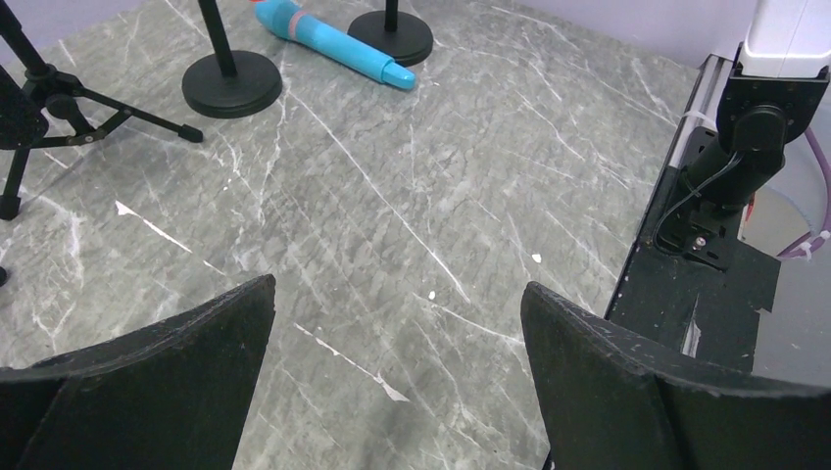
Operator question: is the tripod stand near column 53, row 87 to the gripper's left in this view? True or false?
true
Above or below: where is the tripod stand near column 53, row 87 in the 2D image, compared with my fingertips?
In the 2D image, the tripod stand near column 53, row 87 is above the fingertips.
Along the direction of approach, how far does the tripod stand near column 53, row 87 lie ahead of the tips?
0.243 meters more.
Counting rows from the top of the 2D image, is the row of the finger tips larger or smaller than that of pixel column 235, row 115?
The row number is larger for the finger tips.
